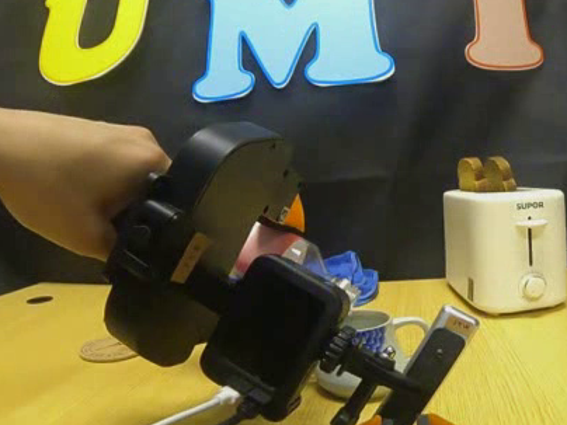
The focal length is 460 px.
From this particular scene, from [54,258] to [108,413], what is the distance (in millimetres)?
629

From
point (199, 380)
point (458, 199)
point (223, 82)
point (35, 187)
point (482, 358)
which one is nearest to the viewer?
point (35, 187)

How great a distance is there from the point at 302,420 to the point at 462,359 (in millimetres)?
166

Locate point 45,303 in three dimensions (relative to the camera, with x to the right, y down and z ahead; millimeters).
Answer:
(-459, 181, 745)

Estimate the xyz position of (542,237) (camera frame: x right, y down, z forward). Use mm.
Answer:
(293, 32, 450)

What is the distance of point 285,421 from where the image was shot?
298 mm

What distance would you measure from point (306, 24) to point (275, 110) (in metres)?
0.186

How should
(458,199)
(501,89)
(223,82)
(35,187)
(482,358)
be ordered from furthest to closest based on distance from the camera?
(223,82) → (501,89) → (458,199) → (482,358) → (35,187)

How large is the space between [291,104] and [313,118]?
1.92 inches

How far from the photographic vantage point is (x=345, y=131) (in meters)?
0.734

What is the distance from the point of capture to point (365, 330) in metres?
0.340

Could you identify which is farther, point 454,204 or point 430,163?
point 430,163

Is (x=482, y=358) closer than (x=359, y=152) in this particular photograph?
Yes

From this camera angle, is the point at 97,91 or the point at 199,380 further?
the point at 97,91

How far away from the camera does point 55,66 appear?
0.815m

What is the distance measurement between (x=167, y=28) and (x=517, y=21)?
65.4 cm

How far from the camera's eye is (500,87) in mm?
679

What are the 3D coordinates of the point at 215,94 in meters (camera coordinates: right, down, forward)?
(-0.129, -0.235, 0.775)

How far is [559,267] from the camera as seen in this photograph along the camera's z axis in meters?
0.450

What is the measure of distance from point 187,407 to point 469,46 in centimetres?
73.5

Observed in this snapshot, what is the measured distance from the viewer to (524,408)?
25.4cm

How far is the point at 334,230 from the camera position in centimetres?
75.4

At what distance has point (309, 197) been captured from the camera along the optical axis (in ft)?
2.481
